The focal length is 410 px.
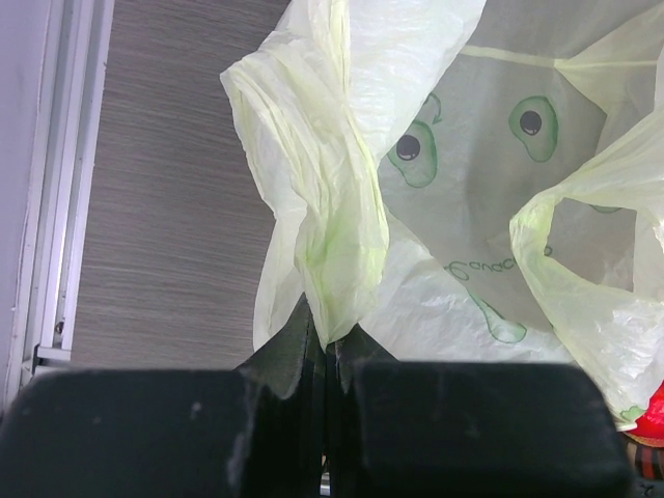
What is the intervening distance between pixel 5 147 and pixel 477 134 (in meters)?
0.414

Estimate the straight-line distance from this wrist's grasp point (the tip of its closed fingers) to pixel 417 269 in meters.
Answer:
0.140

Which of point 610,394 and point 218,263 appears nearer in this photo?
point 610,394

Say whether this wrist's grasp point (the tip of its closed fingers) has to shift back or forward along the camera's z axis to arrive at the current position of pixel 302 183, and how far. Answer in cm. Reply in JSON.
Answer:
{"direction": "back", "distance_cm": 2.7}

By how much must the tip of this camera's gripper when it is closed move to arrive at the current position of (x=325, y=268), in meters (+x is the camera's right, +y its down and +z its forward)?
(0.001, -0.013, -0.032)

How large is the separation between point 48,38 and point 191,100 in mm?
138

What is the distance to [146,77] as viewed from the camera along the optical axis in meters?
0.333

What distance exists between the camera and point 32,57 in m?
0.342

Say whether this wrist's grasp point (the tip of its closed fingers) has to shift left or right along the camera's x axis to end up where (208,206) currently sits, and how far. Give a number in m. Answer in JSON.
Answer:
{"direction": "left", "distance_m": 0.104}

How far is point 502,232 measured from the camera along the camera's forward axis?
377mm

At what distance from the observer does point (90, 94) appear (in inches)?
13.23

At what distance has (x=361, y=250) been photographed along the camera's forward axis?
0.380 ft

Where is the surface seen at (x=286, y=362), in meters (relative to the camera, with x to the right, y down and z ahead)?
(-0.010, 0.023, 0.085)

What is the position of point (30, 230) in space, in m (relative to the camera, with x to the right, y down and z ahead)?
(-0.272, -0.018, 0.362)

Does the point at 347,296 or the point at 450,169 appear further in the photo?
the point at 450,169

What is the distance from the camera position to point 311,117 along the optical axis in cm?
12.9

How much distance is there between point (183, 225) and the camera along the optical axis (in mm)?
348

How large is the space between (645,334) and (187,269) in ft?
1.116

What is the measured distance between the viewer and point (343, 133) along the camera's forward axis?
0.417 ft

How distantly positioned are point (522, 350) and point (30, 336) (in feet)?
1.348

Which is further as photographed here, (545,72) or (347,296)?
(545,72)

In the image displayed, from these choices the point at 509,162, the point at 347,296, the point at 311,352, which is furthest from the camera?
the point at 509,162

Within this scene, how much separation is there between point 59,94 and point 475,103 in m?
0.366

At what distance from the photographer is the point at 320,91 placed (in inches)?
5.23

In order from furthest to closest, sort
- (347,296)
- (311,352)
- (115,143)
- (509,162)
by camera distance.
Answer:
(509,162) → (115,143) → (347,296) → (311,352)

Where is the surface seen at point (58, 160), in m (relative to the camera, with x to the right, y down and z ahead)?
(-0.240, -0.080, 0.352)

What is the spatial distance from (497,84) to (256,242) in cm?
26.0
